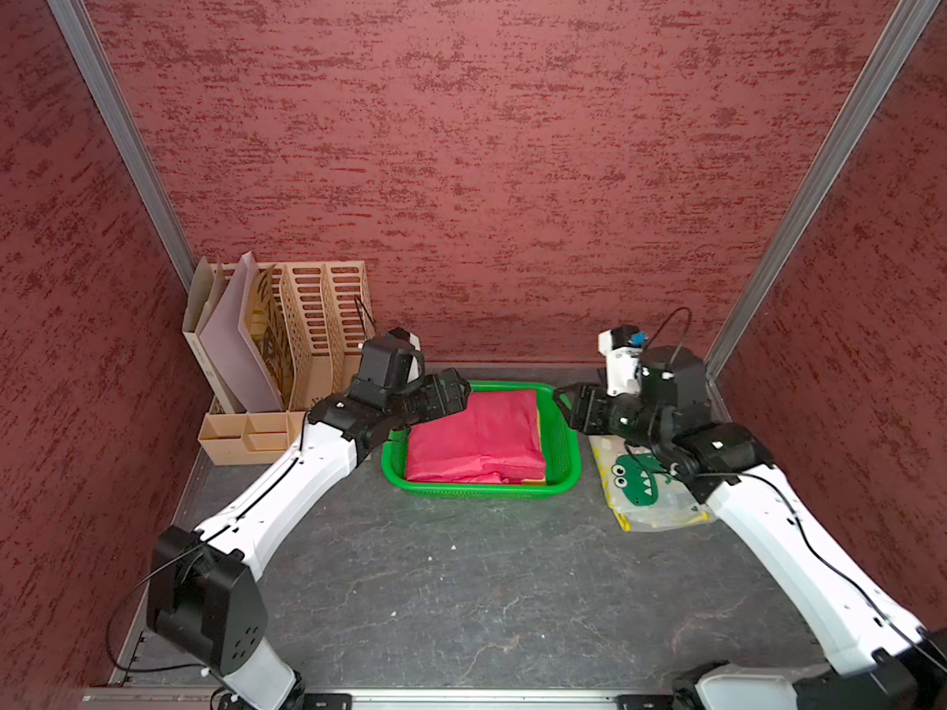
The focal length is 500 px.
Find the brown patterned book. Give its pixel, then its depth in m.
(268, 327), 1.032 m
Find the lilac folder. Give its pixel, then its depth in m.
(246, 386), 0.976 m
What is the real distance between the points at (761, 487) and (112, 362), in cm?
94.0
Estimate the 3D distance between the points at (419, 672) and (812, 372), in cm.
88.7
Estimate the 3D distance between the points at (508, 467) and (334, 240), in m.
0.568
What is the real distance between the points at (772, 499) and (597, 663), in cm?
47.1
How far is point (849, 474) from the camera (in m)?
0.844
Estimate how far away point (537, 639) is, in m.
0.833
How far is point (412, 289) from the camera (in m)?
1.099
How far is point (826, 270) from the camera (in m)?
0.902
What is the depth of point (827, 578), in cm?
42.9
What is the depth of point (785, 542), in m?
0.456
